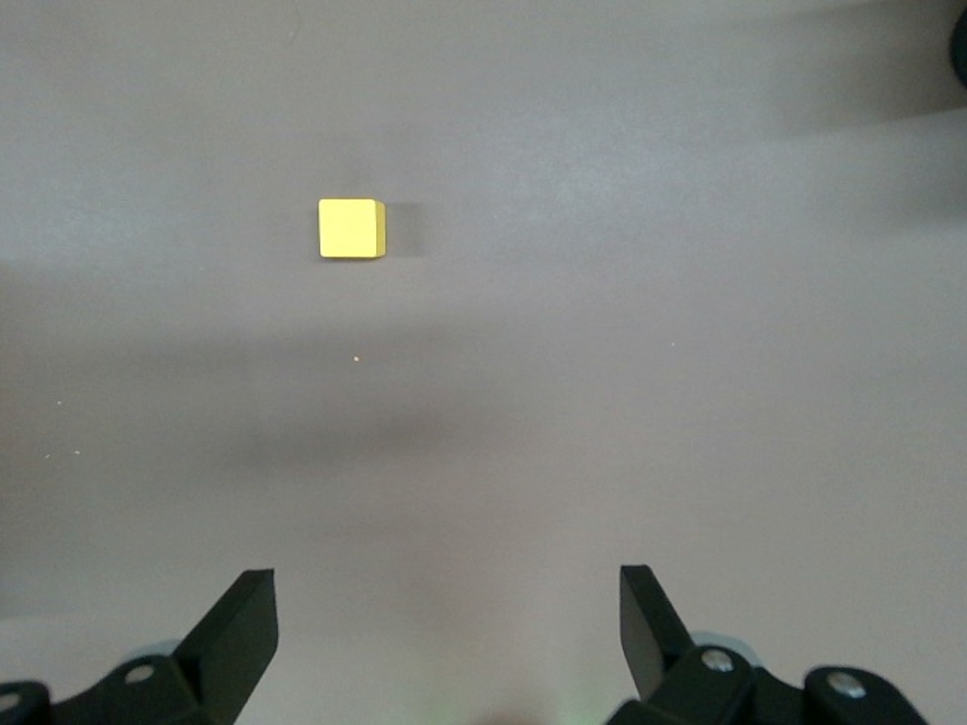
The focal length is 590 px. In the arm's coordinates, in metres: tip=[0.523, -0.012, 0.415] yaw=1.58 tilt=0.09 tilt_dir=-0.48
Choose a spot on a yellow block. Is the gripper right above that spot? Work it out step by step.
Yellow block: at (351, 222)
Going straight down, the gripper lands at: (489, 343)
Error right in the image ≈ -0.117 m
Error up in the image ≈ 0.114 m
Image right, in the arm's axes = (cos(yaw), sin(yaw)) = (cos(1.58), sin(1.58)) = (-0.009, 1.000)
Image up, in the arm's axes = (-sin(yaw), cos(yaw)) = (-1.000, -0.009)
Move = error right × image right + error up × image up = -0.117 × (-0.009, 1.000) + 0.114 × (-1.000, -0.009) = (-0.113, -0.118) m
New position = tip + move = (0.523, -0.012) + (-0.113, -0.118) = (0.410, -0.130) m
Distance to move = √((-0.113)² + (-0.118)²) = 0.163 m
Lined up (within 0.02 m)? 0.163 ≥ 0.02, so no
